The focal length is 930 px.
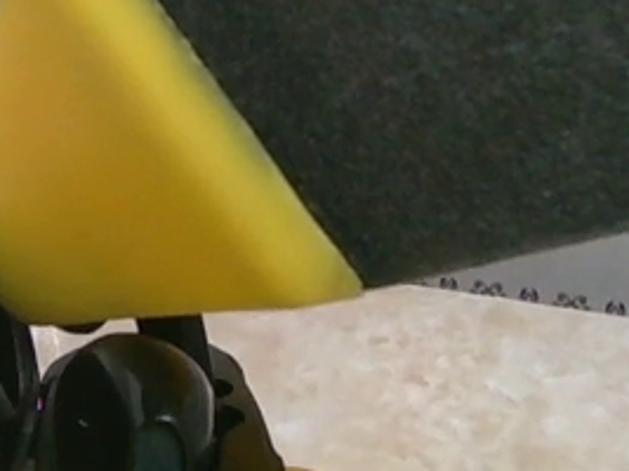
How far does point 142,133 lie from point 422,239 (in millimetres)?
20

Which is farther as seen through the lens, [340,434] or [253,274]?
[340,434]

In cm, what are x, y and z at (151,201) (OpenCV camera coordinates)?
(-1.2, -0.2, 6.5)

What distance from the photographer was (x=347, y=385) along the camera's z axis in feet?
1.899

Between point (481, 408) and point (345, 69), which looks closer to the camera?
point (345, 69)

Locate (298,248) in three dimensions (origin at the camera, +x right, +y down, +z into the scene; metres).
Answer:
(-0.001, 0.001, 0.061)

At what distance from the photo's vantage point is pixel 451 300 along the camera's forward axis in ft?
2.206

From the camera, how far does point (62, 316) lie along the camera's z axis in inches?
3.13

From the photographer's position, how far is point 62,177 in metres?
0.070

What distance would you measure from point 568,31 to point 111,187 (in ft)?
0.106

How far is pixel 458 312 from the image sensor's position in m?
0.659

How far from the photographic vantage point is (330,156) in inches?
2.38

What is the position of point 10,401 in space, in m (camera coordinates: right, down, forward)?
(-0.025, 0.014, 0.075)

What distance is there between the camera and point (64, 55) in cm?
6.3

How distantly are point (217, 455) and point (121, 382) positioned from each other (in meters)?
0.011

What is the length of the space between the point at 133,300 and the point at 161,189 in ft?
0.040

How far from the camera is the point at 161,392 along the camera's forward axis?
0.070 m

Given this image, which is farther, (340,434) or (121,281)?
(340,434)

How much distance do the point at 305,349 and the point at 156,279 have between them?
549 mm

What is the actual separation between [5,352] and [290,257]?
3.3cm

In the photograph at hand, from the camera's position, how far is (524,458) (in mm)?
524
